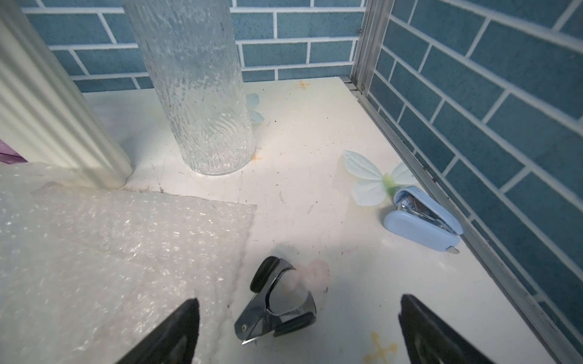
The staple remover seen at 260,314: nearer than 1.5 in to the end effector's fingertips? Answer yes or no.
no
